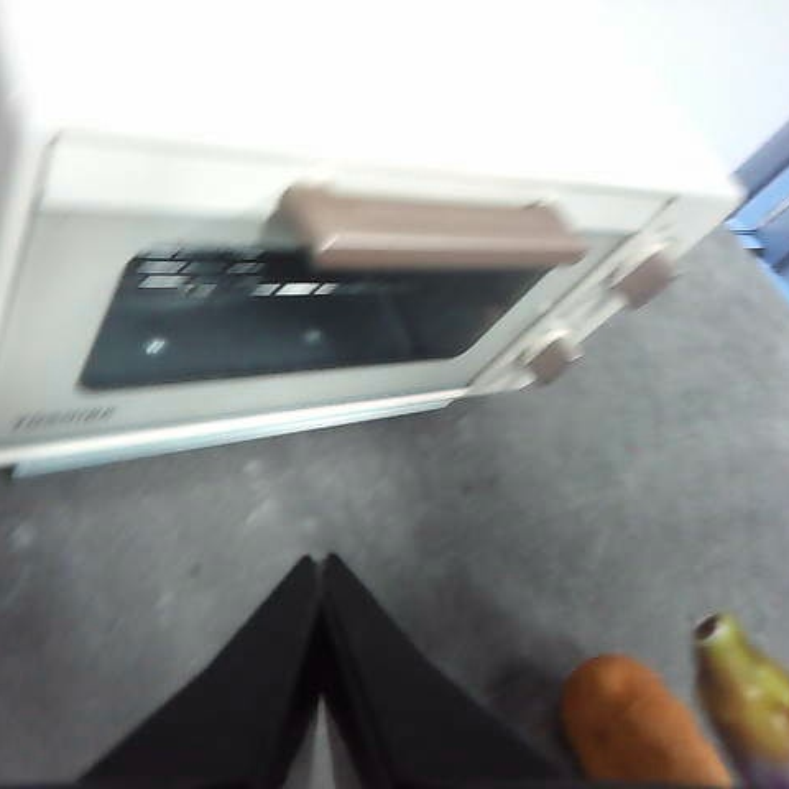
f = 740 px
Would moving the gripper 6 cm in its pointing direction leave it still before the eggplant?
yes
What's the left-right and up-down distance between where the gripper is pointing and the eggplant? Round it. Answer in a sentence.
Lining up the fingers on the eggplant means moving them 18 cm right and 16 cm down.
